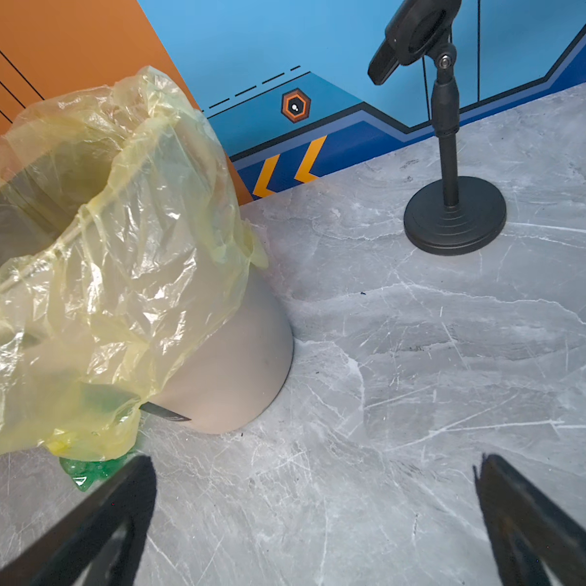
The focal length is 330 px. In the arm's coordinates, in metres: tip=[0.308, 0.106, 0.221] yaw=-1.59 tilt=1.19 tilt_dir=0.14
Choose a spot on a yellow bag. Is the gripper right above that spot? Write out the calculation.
Yellow bag: pixel (25, 350)
Spot straight below the gripper: (415, 535)
Gap right in the picture ~ -0.135 m
Gap up in the picture ~ 0.054 m
Picture right, in the arm's axes = (cos(yaw), sin(yaw)) = (cos(-1.59), sin(-1.59)) = (-0.019, -1.000)
Picture up, in the arm's axes = (-sin(yaw), cos(yaw)) = (1.000, -0.019)
Move = gap right * picture right + gap up * picture up = -0.135 * (-0.019, -1.000) + 0.054 * (1.000, -0.019) = (0.057, 0.134) m
Target = tip + move = (0.308, 0.106) + (0.057, 0.134) = (0.365, 0.240) m
Length of the move = sqrt(0.057**2 + 0.134**2) = 0.146 m
Lined up (within 0.02 m)? 0.146 >= 0.02, so no
